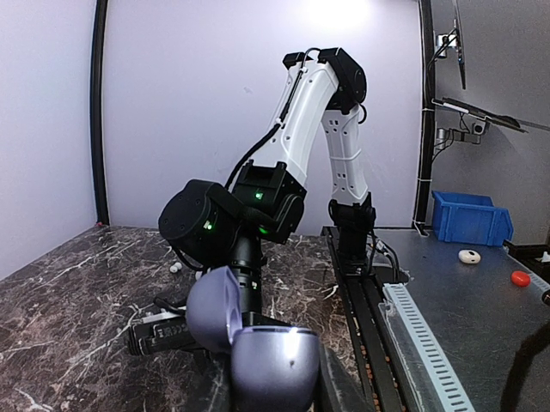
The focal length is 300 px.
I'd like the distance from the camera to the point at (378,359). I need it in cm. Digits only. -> 33.0
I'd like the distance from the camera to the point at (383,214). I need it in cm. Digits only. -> 83.0
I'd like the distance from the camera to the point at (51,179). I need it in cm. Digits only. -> 66.5
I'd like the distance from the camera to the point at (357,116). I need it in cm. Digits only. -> 45.7
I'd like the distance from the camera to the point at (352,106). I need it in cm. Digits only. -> 43.7
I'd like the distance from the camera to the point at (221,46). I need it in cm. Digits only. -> 75.0
